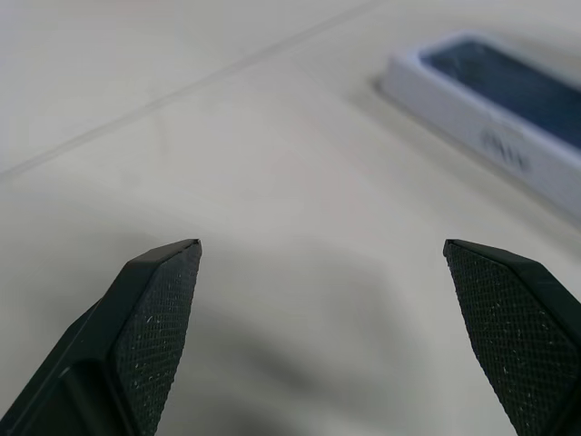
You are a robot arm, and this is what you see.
Estimate how far from the lens pixel [142, 371] is. A rough figure will do. Use a full sentence. Answer: Pixel [142, 371] has a depth from the camera of 0.06 m.
How far is pixel [546, 386] located from pixel [484, 298]? A rough figure will do. Use a full sentence. Answer: Between pixel [546, 386] and pixel [484, 298], the distance is 0.02 m.
please estimate depth for pixel [555, 364]
A rough figure will do. Use a full sentence. Answer: The camera sees pixel [555, 364] at a depth of 0.06 m.
When you look at this picture and think about how far things are from the camera, which would you say is nearer, pixel [440, 57] or pixel [546, 386]? Use a full sentence. Answer: Of pixel [440, 57] and pixel [546, 386], the camera is closer to pixel [546, 386].
How far does the camera sit from pixel [558, 415]? A rough figure will do. Use a full sentence. Answer: Relative to the camera, pixel [558, 415] sits at a depth of 0.06 m.
